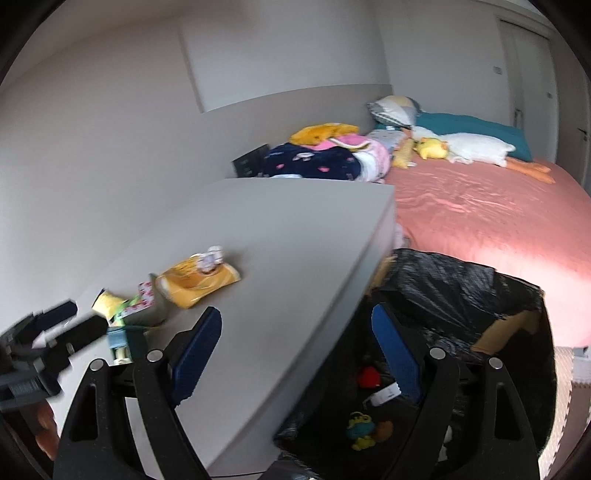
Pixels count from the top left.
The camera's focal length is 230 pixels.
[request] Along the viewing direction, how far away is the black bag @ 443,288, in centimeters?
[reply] I'd estimate 34.0 centimeters.
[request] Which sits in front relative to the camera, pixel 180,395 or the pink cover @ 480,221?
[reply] pixel 180,395
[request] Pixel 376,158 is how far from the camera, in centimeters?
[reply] Estimated at 83.9 centimeters.
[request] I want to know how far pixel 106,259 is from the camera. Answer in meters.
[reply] Somewhere near 0.400 meters.
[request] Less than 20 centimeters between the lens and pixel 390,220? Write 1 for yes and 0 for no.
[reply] 0
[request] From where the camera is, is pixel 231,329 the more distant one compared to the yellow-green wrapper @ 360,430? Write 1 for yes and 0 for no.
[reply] 0
